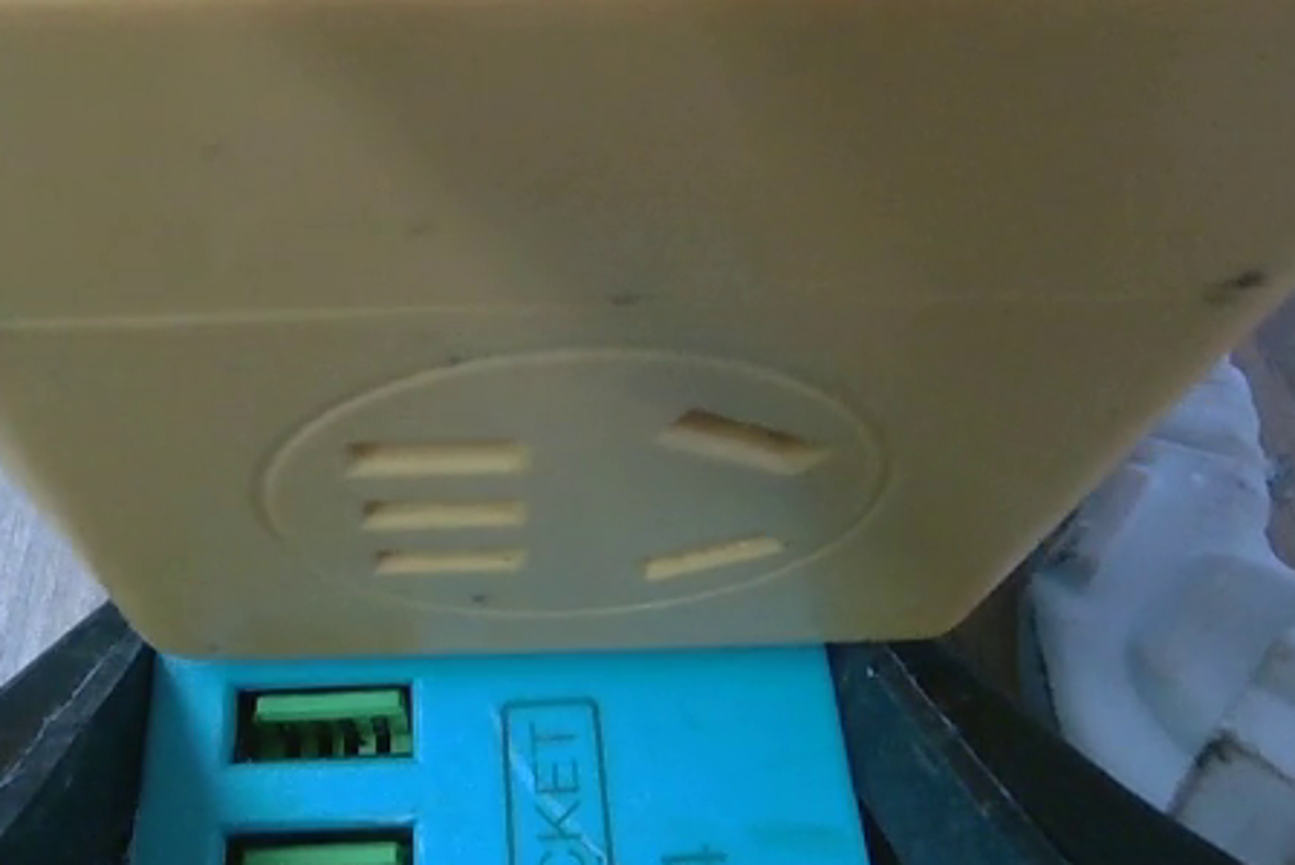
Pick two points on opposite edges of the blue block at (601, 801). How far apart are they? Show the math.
Actual size ≈ 4.8 cm
Endpoints: (143, 801), (854, 801)
Size in pixels = 854 − 143 = 711 px
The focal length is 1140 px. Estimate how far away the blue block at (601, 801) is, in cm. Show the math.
Distance from the camera = focal length × actual size / size in pixels = 1140 × 4.8 / 711 = 7.7 cm
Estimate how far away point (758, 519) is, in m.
0.06
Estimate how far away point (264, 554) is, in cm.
6.4
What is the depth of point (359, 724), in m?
0.08
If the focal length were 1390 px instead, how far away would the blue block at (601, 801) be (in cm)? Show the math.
Distance from the camera = focal length × actual size / size in pixels = 1390 × 4.8 / 711 = 9.4 cm
